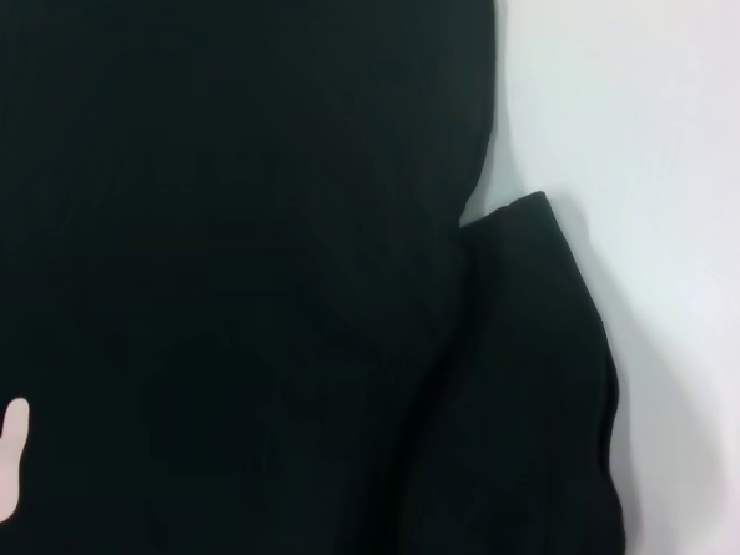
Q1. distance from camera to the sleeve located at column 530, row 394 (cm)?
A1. Approximately 22.3 centimetres.

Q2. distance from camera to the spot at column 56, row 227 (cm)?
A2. Approximately 33.5 centimetres.

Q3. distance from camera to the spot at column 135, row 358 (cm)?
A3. Approximately 28.9 centimetres.

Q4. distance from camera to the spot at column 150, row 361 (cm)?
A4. Approximately 28.5 centimetres.

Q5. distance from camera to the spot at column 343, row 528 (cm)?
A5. Approximately 23.1 centimetres.

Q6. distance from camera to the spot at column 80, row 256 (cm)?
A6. Approximately 32.1 centimetres.

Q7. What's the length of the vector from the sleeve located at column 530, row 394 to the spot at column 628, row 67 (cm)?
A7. Approximately 11.4 centimetres.

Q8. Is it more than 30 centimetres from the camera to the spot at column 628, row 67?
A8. Nope.

